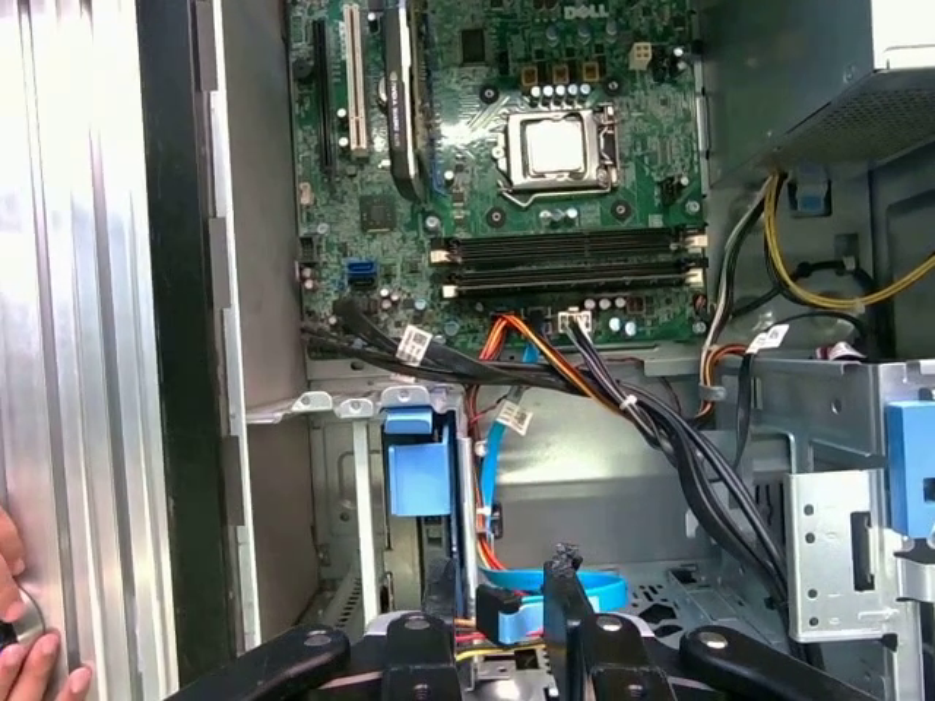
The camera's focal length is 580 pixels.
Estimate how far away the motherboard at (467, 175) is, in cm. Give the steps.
Actual span: about 24.3 cm
Endpoints: (297, 175), (699, 175)
Span in pixels = 699 - 297 = 402 px
Depth = focal length * actual span / span in pixels = 580 * 24.3 / 402 = 35.1 cm
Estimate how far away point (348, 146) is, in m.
0.344
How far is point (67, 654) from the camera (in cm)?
37.5
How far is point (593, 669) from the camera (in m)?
0.093
